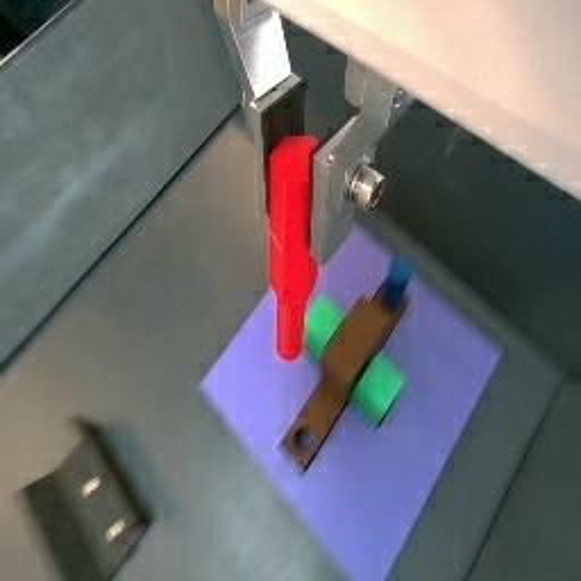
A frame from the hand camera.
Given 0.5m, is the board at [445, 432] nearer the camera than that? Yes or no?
yes
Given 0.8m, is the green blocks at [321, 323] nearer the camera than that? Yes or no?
yes
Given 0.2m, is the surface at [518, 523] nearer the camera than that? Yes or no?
no
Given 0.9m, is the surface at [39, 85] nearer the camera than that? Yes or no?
yes
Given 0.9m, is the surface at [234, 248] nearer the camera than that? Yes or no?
yes
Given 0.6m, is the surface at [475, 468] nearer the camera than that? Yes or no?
yes
